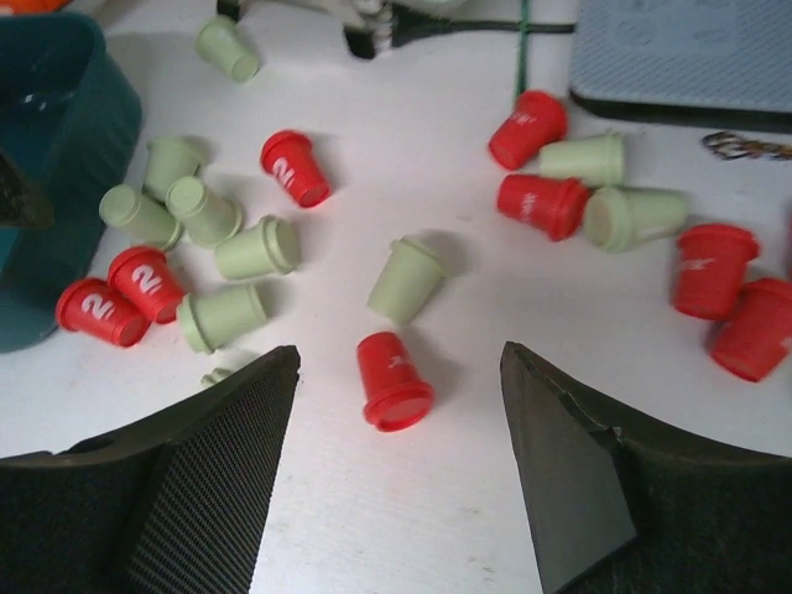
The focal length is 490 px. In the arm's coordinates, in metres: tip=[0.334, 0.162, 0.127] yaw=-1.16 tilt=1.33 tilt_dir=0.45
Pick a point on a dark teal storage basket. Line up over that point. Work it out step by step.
Dark teal storage basket: pixel (42, 58)
Where the gripper would land: (428, 431)
Error right in the picture ≈ -0.288 m
Error up in the picture ≈ 0.283 m
Picture right, in the arm's axes = (cos(yaw), sin(yaw)) = (cos(-1.16), sin(-1.16)) = (0.399, -0.917)
Picture up, in the arm's axes = (-sin(yaw), cos(yaw)) = (0.917, 0.399)
Move = error right × picture right + error up × picture up = -0.288 × (0.399, -0.917) + 0.283 × (0.917, 0.399) = (0.145, 0.377) m
New position = tip + move = (0.334, 0.162) + (0.145, 0.377) = (0.479, 0.539) m
Distance to move = √(0.145² + 0.377²) = 0.404 m
Lined up already (within 0.02 m)? 0.404 ≥ 0.02, so no
